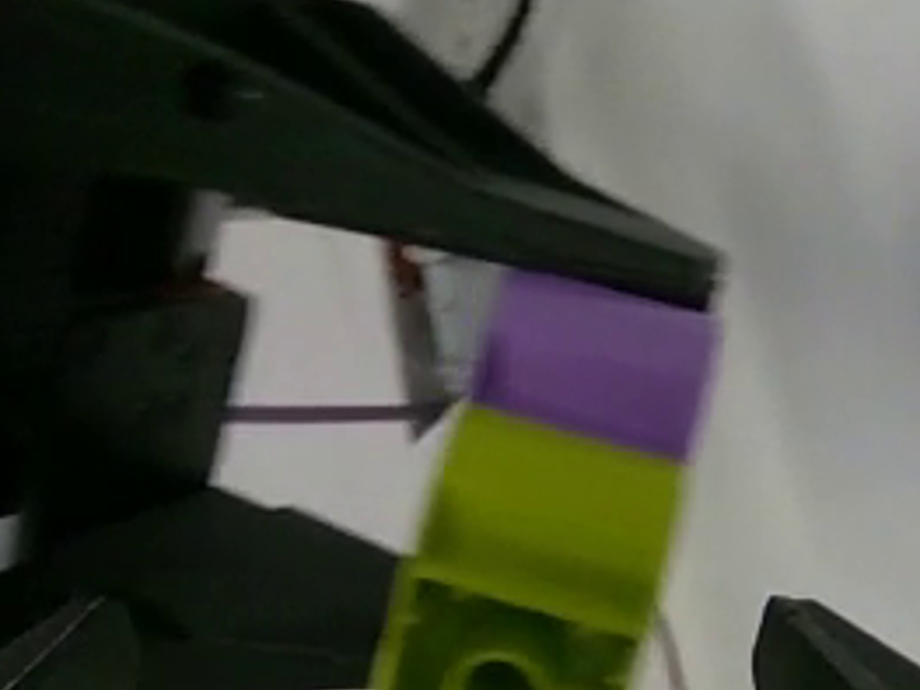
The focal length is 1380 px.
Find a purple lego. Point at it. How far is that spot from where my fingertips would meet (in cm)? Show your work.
Where the fingertips would meet: pixel (444, 627), depth ≈ 14.9 cm
Purple lego: pixel (603, 366), depth ≈ 18.4 cm
Forward = object depth - fingertip depth = 18.4 - 14.9 = 3.5 cm
Right of the fingertips ≈ 2.1 cm
Down from the fingertips ≈ -3.0 cm
Total distance = √(forward² + right² + down²) = √(3.5² + 2.1² + (-3.0)²) = 5.1 cm
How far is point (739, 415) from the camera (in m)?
0.428
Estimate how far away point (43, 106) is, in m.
0.163
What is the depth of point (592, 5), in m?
0.519
